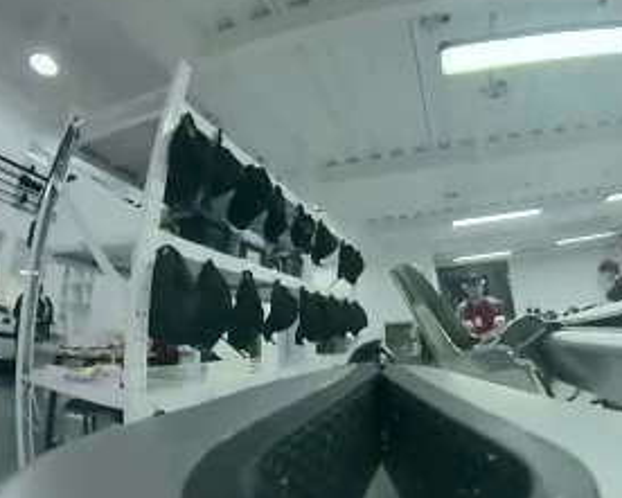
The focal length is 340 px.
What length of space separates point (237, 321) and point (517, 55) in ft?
6.220

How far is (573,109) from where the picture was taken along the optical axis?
2379mm

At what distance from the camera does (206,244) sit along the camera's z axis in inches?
54.08

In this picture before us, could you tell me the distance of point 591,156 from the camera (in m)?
2.993

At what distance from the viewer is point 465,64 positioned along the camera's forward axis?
157.9 centimetres

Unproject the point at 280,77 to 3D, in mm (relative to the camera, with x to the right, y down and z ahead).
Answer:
(-258, -1251, 2339)

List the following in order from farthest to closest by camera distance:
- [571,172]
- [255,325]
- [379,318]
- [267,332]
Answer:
[379,318], [571,172], [267,332], [255,325]

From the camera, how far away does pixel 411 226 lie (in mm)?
4562

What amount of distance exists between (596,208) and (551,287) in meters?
1.380

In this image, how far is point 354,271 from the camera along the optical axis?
2593 mm

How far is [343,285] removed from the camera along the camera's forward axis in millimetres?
2488

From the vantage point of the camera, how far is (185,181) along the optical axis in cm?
99.8

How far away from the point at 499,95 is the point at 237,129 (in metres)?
2.025

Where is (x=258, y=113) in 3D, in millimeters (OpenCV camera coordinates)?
(-470, -1119, 2740)

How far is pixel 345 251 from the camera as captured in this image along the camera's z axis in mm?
2509

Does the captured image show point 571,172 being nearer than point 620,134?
No

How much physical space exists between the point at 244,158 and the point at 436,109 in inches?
79.35

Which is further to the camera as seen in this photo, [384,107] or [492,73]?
[384,107]

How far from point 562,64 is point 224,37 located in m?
2.445

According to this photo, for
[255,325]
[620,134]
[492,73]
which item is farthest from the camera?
[620,134]

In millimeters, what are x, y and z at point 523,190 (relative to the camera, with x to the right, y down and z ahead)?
(2824, -735, 3922)

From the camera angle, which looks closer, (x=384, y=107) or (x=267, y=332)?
(x=267, y=332)

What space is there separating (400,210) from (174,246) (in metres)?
3.984
